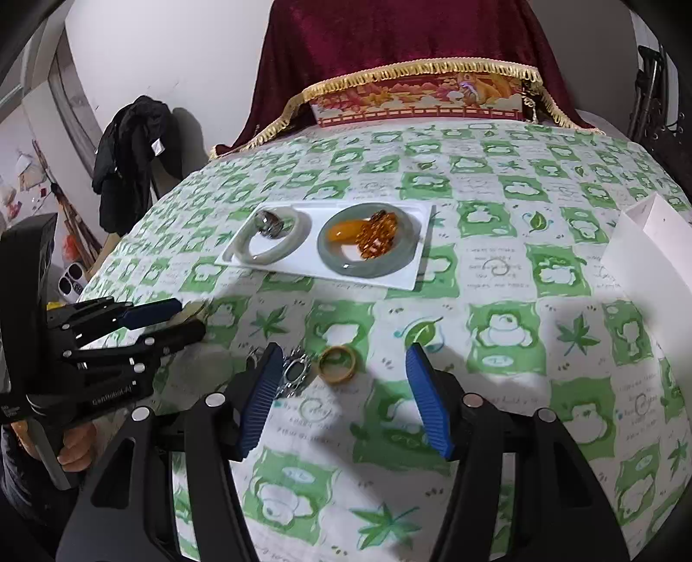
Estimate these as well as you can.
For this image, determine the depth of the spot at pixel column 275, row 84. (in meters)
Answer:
0.41 meters.
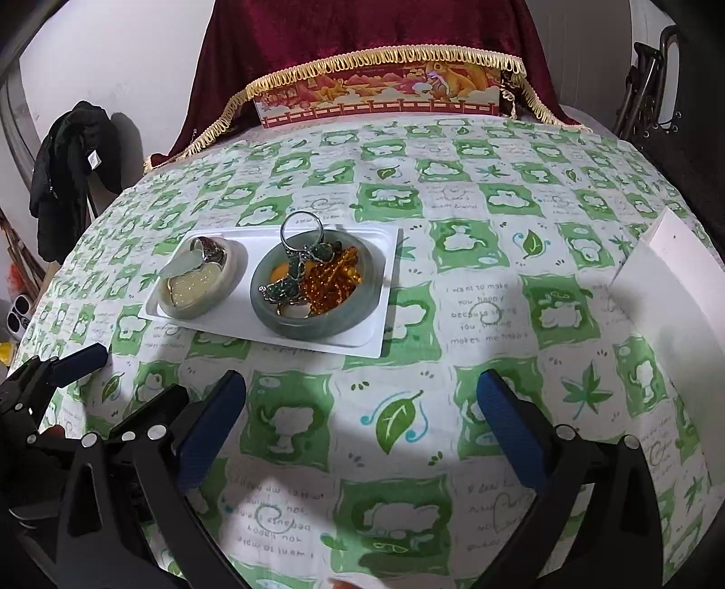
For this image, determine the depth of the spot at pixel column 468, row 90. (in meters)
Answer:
0.30 meters.
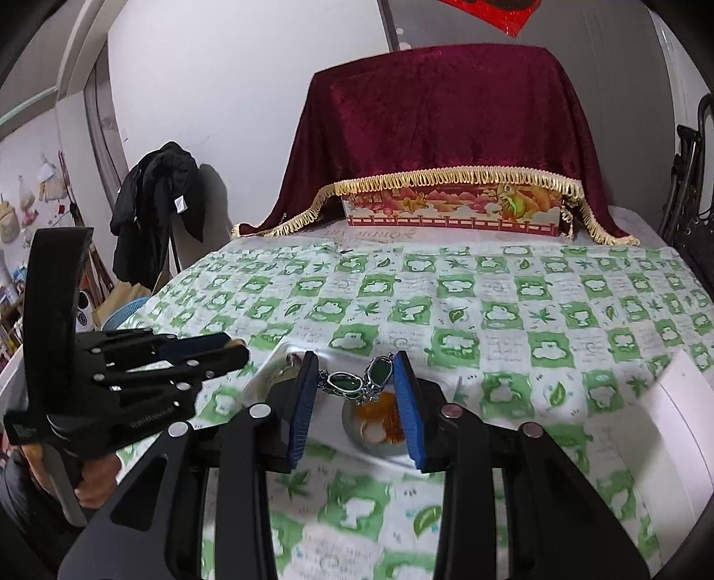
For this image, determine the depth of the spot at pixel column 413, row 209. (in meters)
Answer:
0.46 meters.
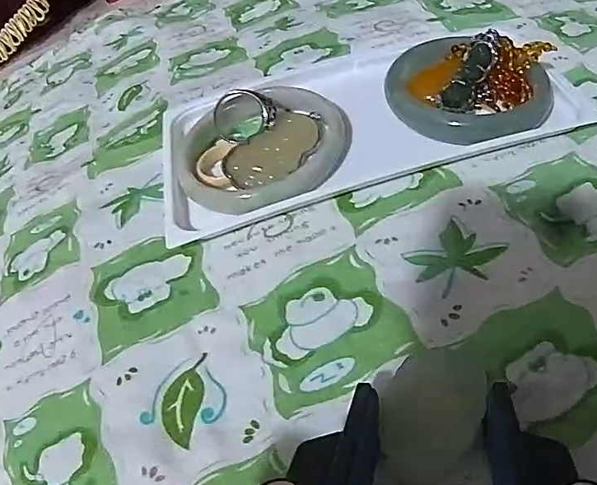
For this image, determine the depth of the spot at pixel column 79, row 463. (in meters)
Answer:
0.13 meters.
